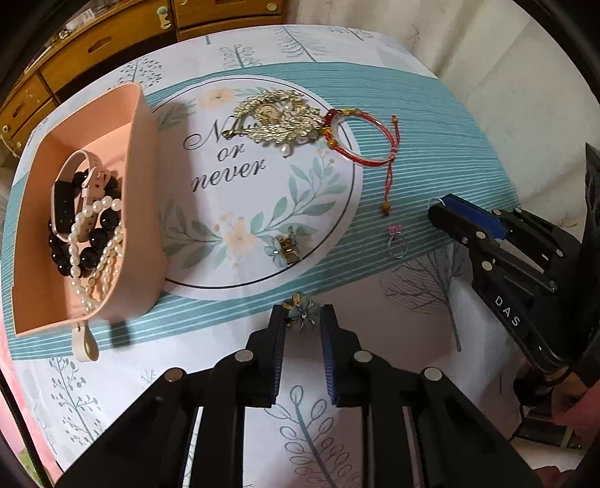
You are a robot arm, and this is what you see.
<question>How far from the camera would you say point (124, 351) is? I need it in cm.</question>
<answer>It's 11.0 centimeters away.</answer>
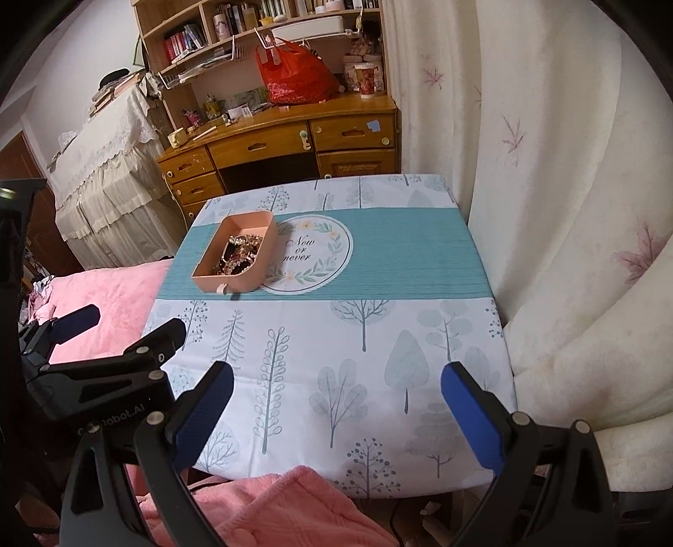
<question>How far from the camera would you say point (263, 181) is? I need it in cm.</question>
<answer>It's 139.8 centimeters away.</answer>
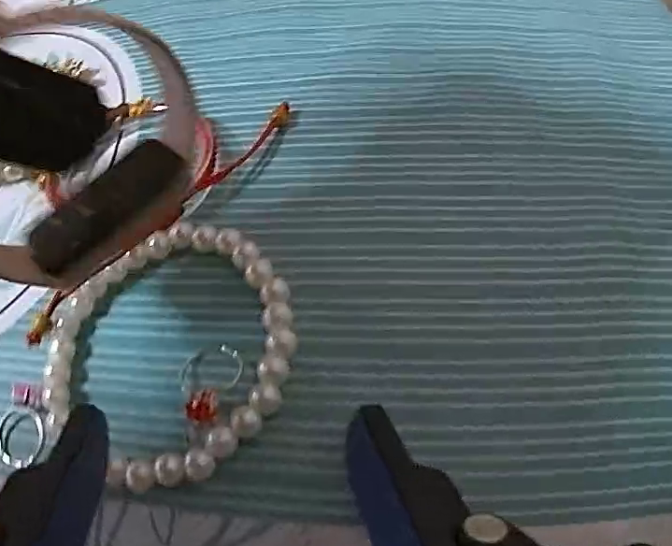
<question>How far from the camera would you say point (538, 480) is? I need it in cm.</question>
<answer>It's 12.3 centimeters away.</answer>
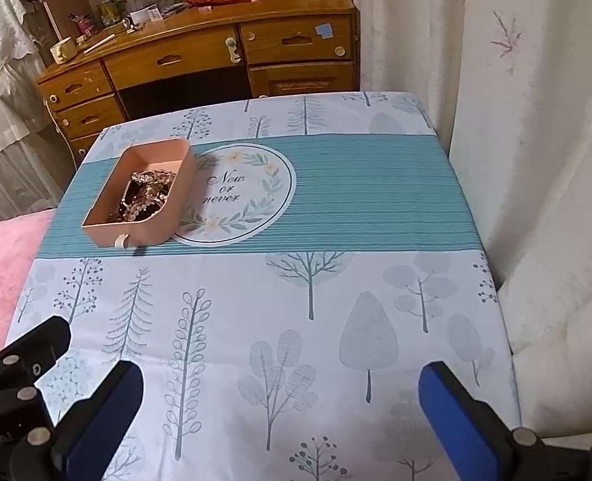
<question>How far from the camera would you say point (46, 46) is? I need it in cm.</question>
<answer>It's 100.2 centimeters away.</answer>
